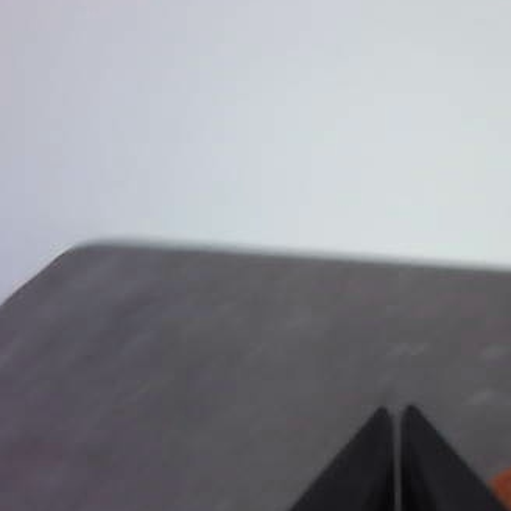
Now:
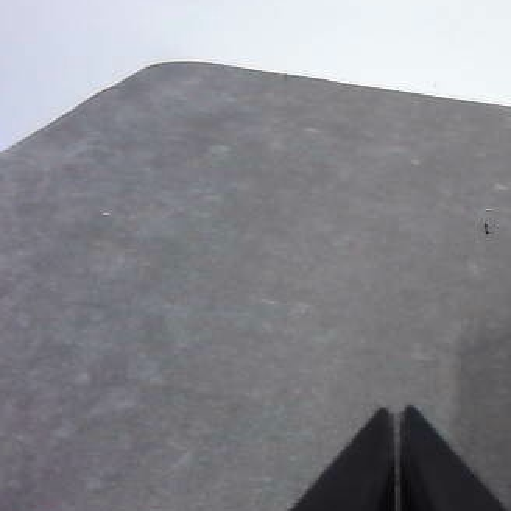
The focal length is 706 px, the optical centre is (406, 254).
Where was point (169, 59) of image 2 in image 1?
[80, 241]
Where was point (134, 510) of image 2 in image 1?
out of view
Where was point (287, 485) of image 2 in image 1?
out of view
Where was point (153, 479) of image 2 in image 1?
out of view
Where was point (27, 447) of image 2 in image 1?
out of view
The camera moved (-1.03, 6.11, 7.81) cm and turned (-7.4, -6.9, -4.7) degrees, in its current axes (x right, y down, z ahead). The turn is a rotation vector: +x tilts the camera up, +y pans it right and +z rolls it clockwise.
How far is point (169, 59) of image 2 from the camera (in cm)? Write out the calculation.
Same point in image 1: (80, 241)
Lens distortion: small
Without the rotation = (80, 241) rotated by (7.4, 6.9, 4.7) degrees = (180, 129)
Disparity in y = 129 - 59 = 70 px
Pixels from centre = 129 - 254 = -125 px
Depth = (focal length * move down - pixels from centre * move ahead) / disparity = (706 * 6.11 - (-125) * 7.81) / 70 = (4313.66 - (-976.25)) / 70 = 5289.91 / 70 = 75.6 cm
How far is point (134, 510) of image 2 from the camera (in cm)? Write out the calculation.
Same point in image 1: out of view, so can't triangulate
Depth by eye ~ 26.0 cm
